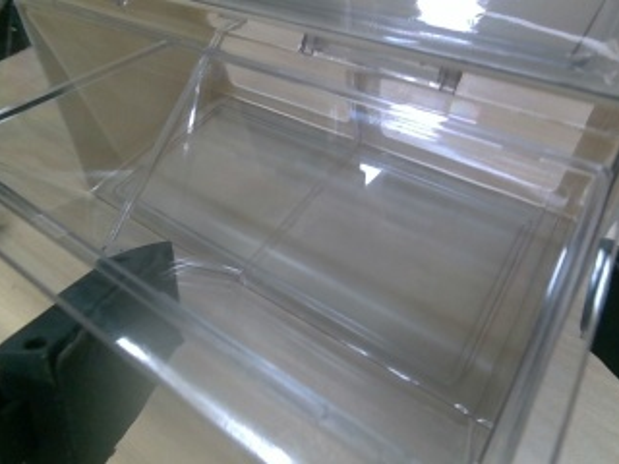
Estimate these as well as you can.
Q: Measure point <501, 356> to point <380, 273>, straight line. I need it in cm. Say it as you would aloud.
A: seven centimetres
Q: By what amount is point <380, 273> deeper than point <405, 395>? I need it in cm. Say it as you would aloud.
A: four centimetres
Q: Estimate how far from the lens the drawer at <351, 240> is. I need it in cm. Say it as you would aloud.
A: twenty-three centimetres
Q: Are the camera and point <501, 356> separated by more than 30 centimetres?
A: no
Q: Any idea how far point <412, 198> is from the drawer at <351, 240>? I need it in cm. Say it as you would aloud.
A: five centimetres
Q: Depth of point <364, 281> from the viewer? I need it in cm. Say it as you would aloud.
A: twenty-one centimetres
